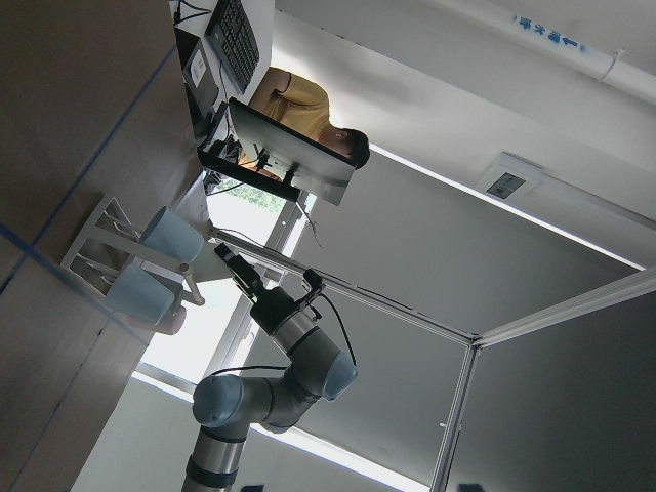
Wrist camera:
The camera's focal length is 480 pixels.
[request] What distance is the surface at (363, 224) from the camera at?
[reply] 115.9 inches
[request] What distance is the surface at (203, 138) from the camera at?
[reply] 50.3 inches
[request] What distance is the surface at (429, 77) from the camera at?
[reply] 89.6 inches
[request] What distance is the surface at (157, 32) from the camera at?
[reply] 27.8 inches
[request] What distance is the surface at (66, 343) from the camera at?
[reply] 33.1 inches
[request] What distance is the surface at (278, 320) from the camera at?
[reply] 30.5 inches
